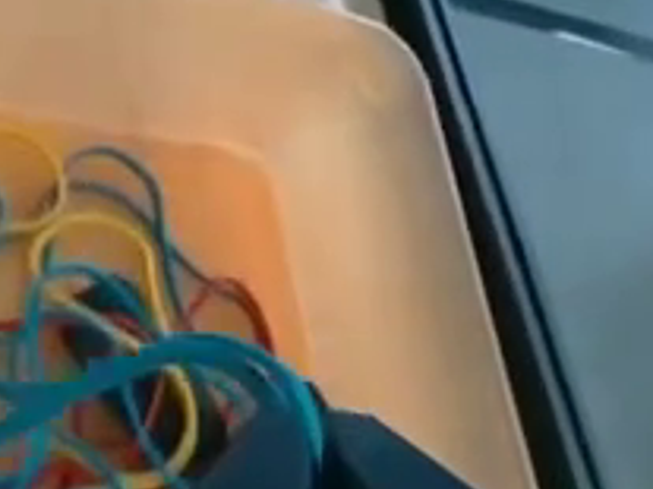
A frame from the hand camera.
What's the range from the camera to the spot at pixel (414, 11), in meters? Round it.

0.43 m

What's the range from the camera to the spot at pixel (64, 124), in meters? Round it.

0.30 m

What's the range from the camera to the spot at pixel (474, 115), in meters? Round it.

0.41 m

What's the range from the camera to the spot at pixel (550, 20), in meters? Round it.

2.45 m

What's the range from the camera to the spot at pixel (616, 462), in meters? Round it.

1.89 m

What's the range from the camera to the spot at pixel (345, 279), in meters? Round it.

0.34 m

